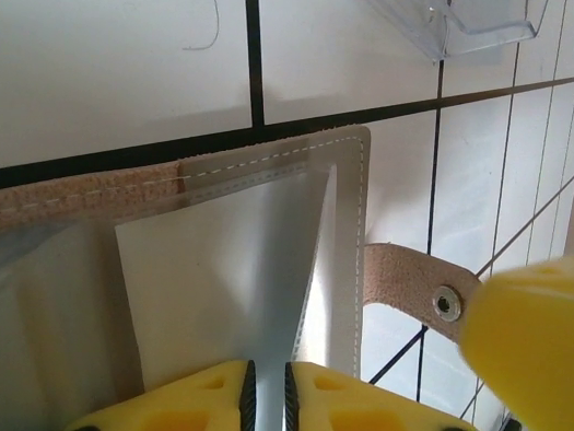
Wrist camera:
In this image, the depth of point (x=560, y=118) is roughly 36 cm.
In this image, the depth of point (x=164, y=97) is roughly 8 cm.
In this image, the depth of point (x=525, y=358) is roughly 7 cm.
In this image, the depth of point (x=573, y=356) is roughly 7 cm.
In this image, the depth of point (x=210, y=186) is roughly 9 cm.
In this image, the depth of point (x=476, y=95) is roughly 20 cm.
